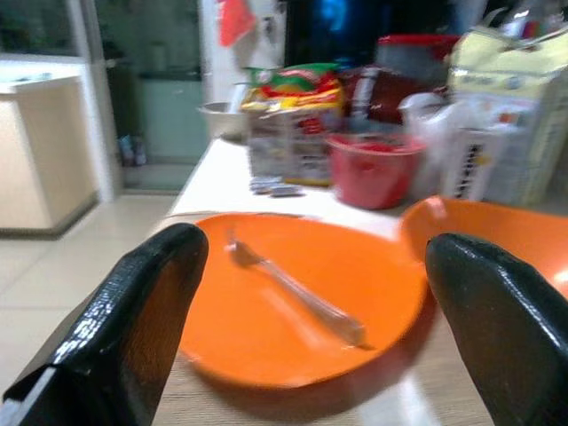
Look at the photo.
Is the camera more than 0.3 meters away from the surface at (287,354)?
nope
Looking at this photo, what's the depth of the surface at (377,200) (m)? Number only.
0.451
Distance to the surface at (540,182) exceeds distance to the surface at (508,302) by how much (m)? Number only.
0.410
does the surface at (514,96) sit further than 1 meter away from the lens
nope
